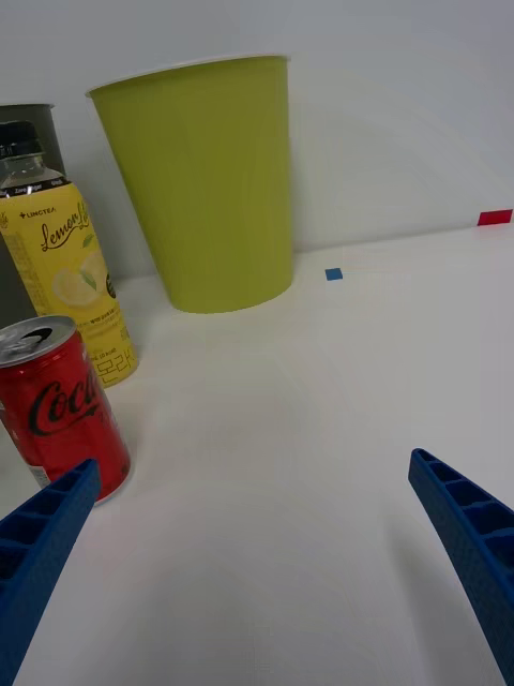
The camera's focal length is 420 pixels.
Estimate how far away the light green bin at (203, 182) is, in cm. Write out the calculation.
True span ≈ 22.7 cm
Edges: (184, 67), (235, 310)
Span in pixels = sqrt((235 - 184)^2 + (310 - 67)^2) = 248 px
Depth = focal length * true span / span in pixels = 420 * 22.7 / 248 = 38.4 cm
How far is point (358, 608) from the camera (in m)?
0.17
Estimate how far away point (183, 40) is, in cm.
48.5
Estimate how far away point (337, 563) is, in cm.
19.4
